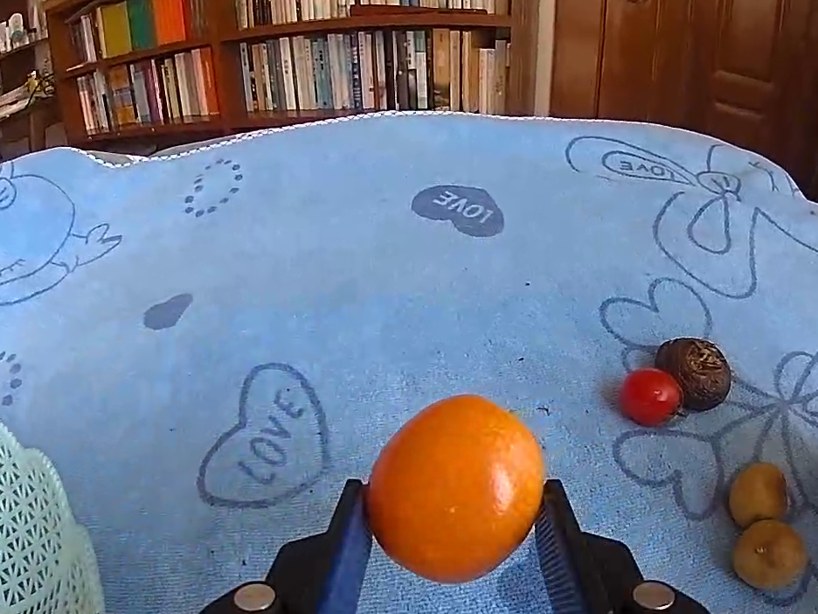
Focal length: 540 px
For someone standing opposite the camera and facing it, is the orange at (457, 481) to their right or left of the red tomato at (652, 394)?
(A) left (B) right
(B)
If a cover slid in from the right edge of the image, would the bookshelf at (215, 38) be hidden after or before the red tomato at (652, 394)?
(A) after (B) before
(A)
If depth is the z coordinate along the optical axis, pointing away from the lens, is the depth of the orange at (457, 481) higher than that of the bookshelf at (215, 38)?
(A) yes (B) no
(B)
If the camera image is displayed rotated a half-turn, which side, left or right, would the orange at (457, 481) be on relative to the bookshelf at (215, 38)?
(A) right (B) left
(B)
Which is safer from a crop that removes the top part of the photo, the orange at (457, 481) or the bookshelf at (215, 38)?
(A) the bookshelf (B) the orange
(B)
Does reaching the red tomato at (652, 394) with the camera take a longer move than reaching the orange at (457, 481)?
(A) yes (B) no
(A)
